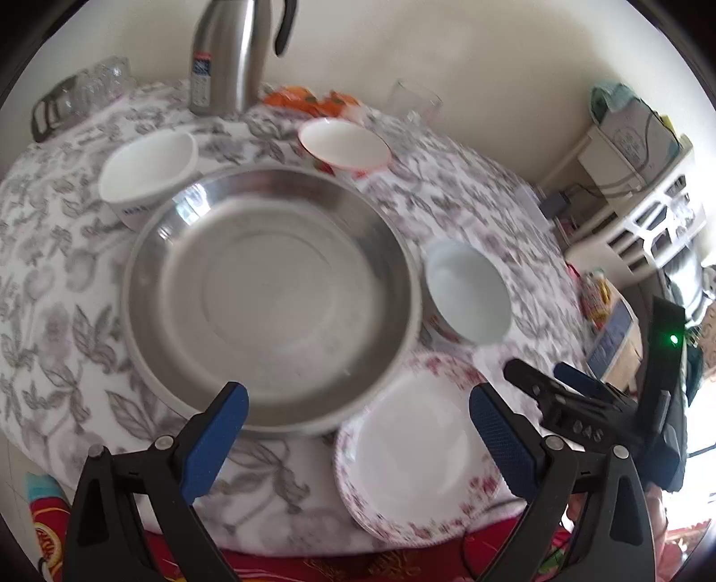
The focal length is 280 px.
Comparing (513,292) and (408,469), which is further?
(513,292)

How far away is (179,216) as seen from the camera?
0.633 ft

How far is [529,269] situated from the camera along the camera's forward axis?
15.73 inches

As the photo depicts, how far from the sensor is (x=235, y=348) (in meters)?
0.19

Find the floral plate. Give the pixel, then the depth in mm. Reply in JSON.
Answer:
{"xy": [419, 452], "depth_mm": 224}

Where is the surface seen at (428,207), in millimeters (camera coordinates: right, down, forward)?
(102, -144, 366)

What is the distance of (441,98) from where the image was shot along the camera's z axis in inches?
17.95

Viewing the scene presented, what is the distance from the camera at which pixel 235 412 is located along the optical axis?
8.9 cm

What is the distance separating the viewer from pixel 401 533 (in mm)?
172

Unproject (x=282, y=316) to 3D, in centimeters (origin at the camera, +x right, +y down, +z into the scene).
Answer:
(-5.9, 0.6, 21.1)

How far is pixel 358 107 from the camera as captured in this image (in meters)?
0.37

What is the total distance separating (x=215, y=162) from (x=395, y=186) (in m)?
0.25

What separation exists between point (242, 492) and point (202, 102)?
0.51 m

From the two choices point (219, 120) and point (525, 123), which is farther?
point (525, 123)

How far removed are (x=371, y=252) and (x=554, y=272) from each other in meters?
0.43

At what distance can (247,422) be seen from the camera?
14.7cm

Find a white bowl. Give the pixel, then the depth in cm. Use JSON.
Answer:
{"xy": [148, 168], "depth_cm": 22.2}

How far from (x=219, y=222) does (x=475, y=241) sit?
340 millimetres

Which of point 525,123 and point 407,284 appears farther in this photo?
point 525,123

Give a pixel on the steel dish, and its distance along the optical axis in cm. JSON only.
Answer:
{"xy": [273, 291], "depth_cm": 21.8}
